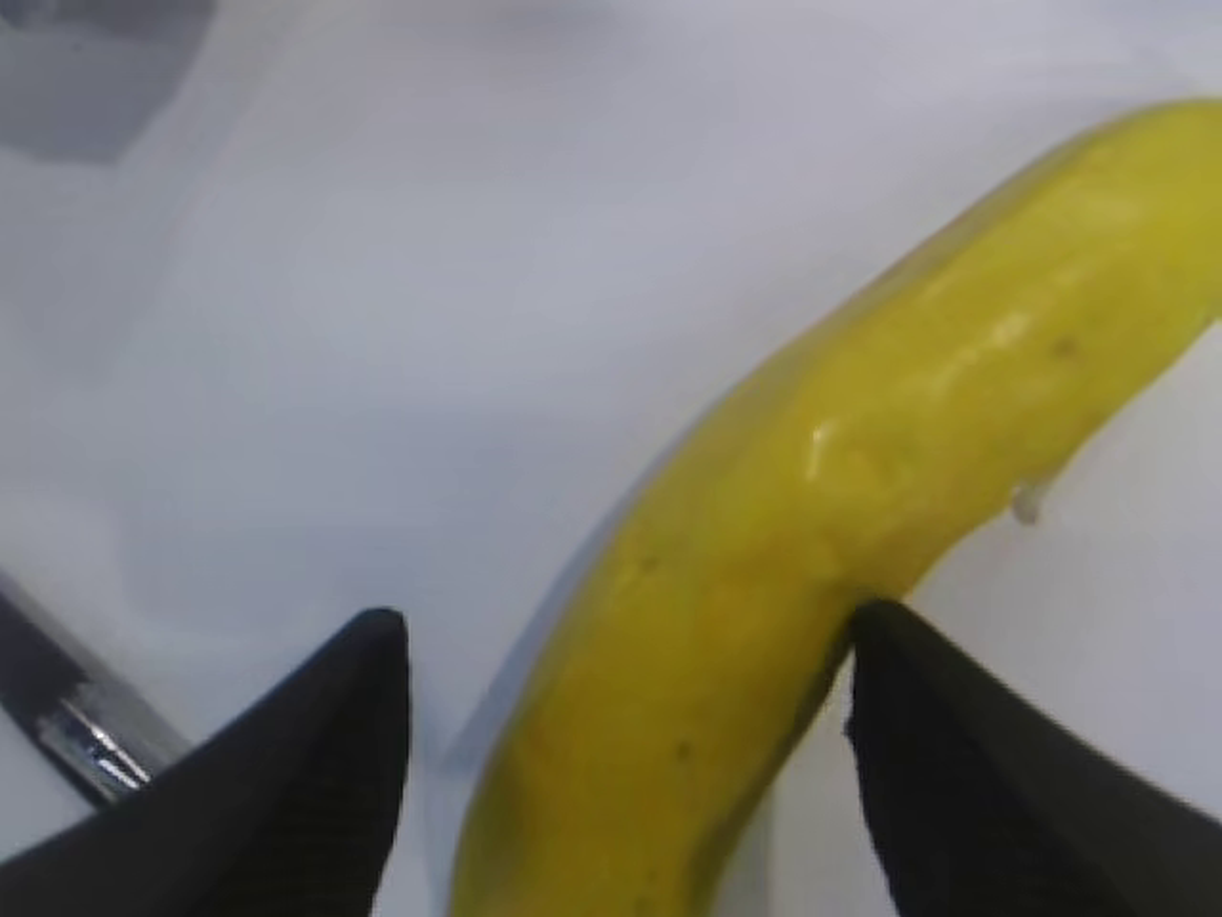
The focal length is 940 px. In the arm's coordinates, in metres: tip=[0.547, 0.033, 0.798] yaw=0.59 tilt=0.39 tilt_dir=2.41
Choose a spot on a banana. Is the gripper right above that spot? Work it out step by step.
Banana: at (948, 390)
Where the gripper would land: (630, 674)
Error right in the image ≈ 0.038 m
Error up in the image ≈ 0.037 m
Image right, in the arm's axes = (cos(yaw), sin(yaw)) = (cos(0.59), sin(0.59)) = (0.831, 0.556)
Image up, in the arm's axes = (-sin(yaw), cos(yaw)) = (-0.556, 0.831)
Move = error right · image right + error up · image up = 0.038 · (0.831, 0.556) + 0.037 · (-0.556, 0.831) = (0.011, 0.052) m
New position = tip + move = (0.547, 0.033) + (0.011, 0.052) = (0.558, 0.085) m
Length of the move = √(0.011² + 0.052²) = 0.053 m
Lined up (within 0.02 m)? 0.053 ≥ 0.02, so no
